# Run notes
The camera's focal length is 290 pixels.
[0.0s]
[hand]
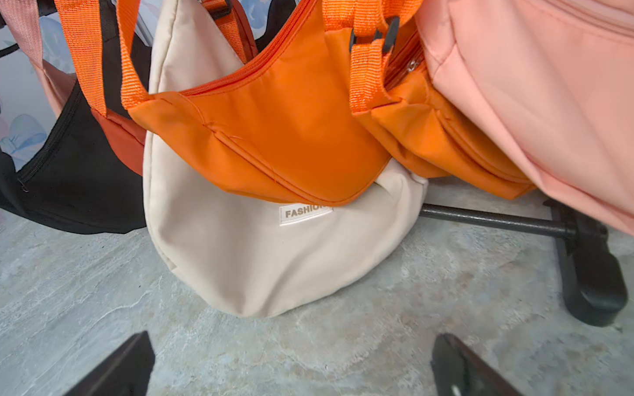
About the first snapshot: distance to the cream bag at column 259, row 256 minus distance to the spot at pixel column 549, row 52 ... 3.0 inches
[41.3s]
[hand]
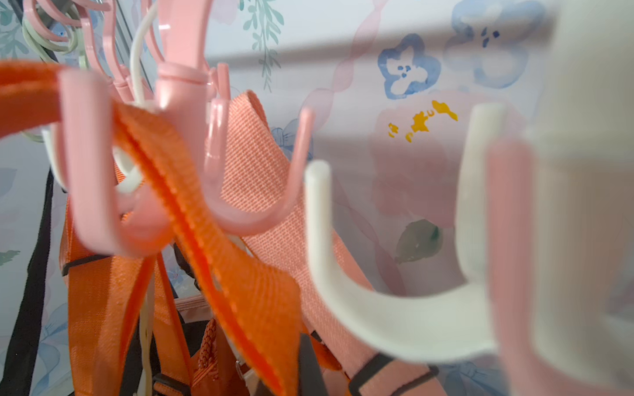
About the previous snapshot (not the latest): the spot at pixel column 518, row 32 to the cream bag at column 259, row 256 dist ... 9.0 inches
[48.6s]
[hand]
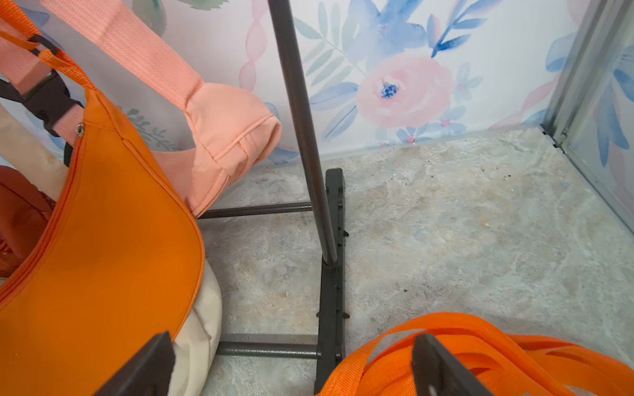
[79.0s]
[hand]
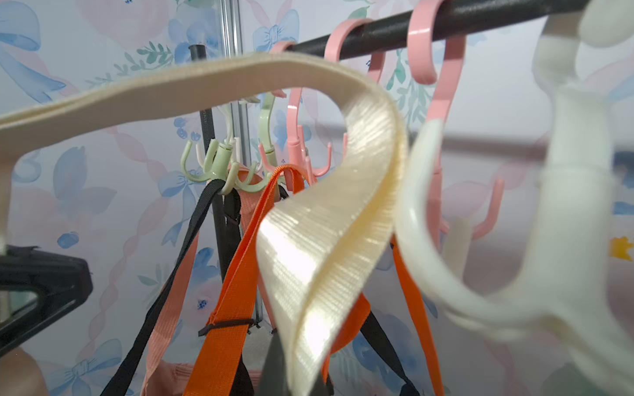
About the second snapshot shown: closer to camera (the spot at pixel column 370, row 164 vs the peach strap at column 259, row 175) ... The peach strap at column 259, row 175
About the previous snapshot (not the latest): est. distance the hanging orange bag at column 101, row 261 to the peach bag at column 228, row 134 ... 6.8 inches
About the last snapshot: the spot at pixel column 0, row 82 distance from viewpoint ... 15.4 inches
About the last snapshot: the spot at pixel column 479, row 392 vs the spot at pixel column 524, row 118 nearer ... The spot at pixel column 524, row 118
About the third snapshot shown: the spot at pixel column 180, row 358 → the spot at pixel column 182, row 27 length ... 15.4 inches
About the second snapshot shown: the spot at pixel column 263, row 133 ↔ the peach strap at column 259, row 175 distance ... 0.7 inches
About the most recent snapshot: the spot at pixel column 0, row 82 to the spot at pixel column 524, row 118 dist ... 27.1 inches
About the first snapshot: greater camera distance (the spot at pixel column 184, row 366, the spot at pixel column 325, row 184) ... The spot at pixel column 184, row 366
